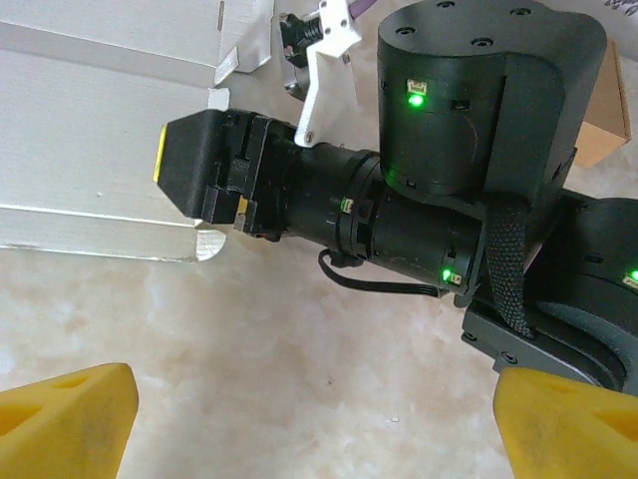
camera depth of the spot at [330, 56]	8.4 in
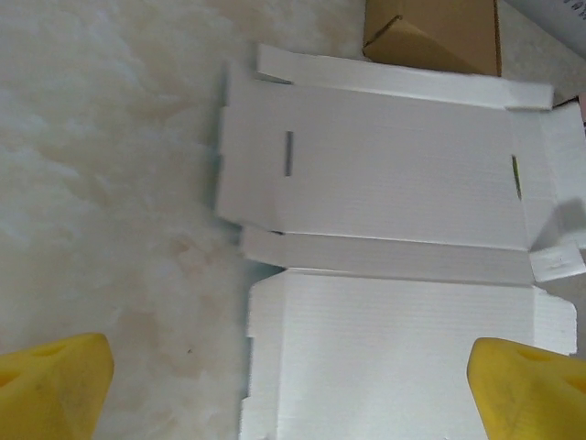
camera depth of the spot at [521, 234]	10.6 in
